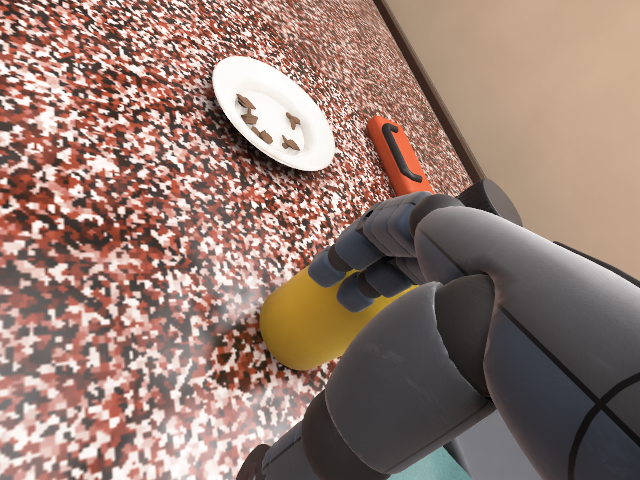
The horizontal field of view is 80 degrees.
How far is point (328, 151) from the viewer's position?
0.42 meters

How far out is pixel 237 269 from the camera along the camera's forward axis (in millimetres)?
291

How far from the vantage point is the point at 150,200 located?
27.3cm

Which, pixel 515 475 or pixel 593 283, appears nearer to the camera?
pixel 593 283

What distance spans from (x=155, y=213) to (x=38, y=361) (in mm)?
117

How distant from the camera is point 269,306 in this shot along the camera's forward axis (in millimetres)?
271

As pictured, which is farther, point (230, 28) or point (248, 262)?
point (230, 28)

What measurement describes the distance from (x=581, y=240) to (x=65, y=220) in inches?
34.68

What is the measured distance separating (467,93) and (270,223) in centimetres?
85.5

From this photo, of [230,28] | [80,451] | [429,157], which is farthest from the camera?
[429,157]

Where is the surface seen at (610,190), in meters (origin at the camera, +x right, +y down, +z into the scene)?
(0.573, -0.098, 0.745)

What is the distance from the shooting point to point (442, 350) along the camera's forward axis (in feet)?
0.22

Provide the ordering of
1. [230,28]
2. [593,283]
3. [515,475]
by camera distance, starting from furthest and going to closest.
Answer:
[230,28]
[515,475]
[593,283]

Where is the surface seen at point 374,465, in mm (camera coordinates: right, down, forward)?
(11, 45, 76)

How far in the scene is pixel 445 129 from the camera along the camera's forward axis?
85.8cm

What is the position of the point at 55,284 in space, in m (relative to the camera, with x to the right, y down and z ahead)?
(-0.146, 0.025, 0.209)

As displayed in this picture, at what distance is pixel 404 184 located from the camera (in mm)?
502

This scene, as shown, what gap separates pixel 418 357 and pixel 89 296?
211 mm

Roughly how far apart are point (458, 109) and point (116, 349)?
1007mm

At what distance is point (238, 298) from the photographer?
0.28 meters

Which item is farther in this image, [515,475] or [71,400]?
[515,475]

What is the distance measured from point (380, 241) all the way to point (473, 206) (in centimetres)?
6.3

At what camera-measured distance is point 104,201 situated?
0.25m
